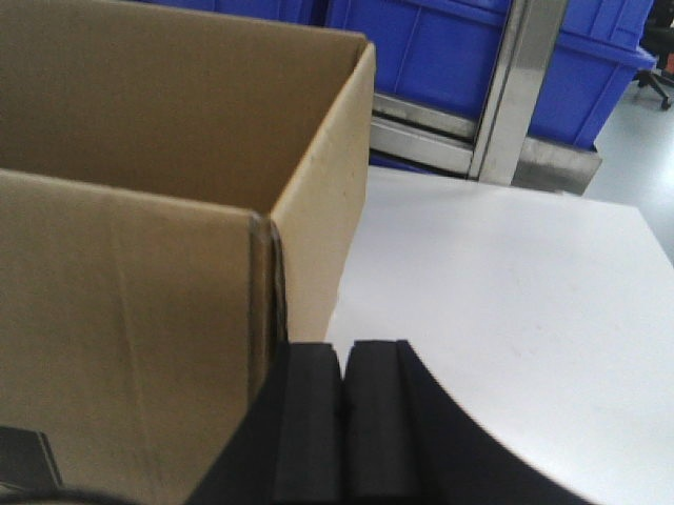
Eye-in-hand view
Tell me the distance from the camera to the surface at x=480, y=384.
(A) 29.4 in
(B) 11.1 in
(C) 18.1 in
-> (C)
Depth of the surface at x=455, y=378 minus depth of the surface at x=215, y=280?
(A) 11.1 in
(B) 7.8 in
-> (A)
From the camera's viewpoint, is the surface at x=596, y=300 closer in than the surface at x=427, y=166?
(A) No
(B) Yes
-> (B)
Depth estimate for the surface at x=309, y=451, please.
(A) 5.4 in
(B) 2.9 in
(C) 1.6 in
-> (B)
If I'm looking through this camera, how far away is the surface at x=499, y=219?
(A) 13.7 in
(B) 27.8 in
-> (B)
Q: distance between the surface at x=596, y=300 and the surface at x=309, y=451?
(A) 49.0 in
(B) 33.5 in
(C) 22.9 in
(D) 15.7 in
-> (C)
